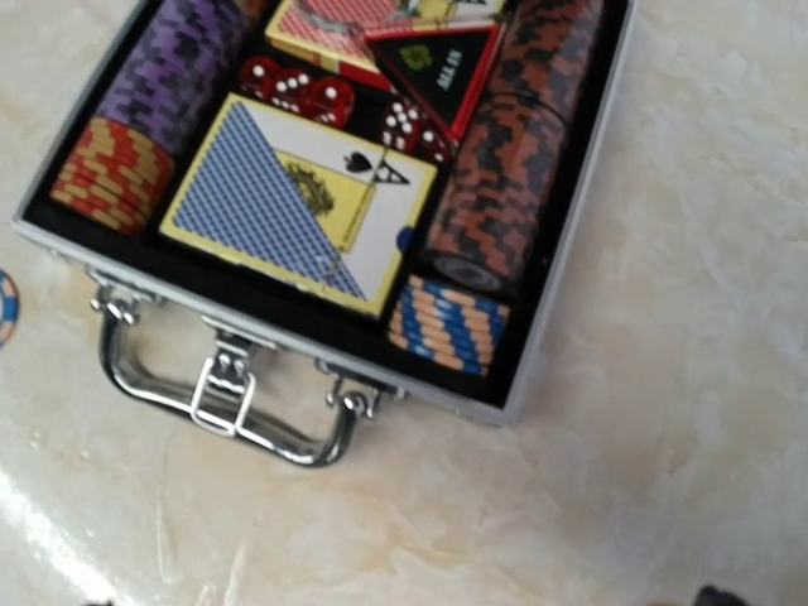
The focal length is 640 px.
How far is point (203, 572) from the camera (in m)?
0.23
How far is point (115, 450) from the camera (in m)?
0.24
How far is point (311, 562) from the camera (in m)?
0.24
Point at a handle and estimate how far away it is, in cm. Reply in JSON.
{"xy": [217, 403], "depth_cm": 23.2}
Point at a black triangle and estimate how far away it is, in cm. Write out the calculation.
Pixel: (438, 66)
Edges: (363, 35), (482, 85)
Size in the image = √((482 − 363)² + (85 − 35)²) = 129 px
Real size ≈ 5.4 cm
Distance = focal length × real size ÷ size in the image = 640 × 5.4 ÷ 129 = 26.8 cm
